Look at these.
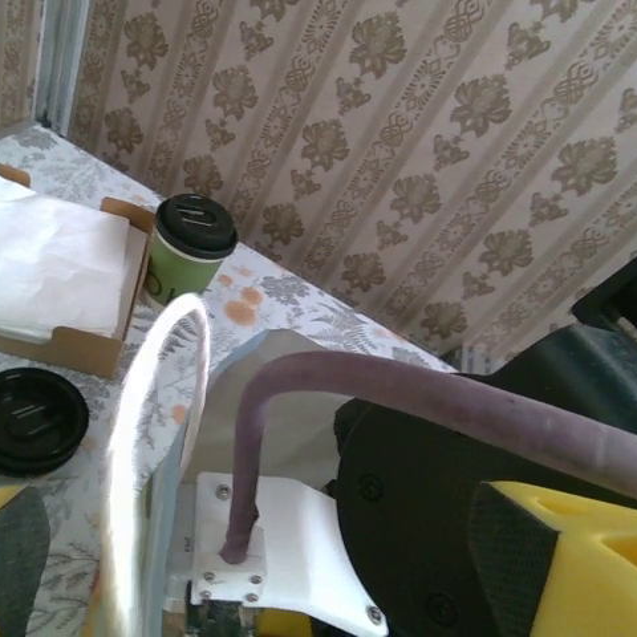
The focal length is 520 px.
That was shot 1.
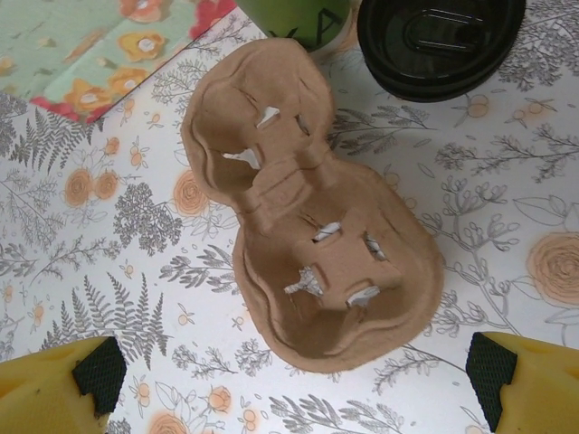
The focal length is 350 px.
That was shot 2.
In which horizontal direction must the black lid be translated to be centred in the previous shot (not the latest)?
Right
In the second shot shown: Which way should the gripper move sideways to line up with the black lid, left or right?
Right
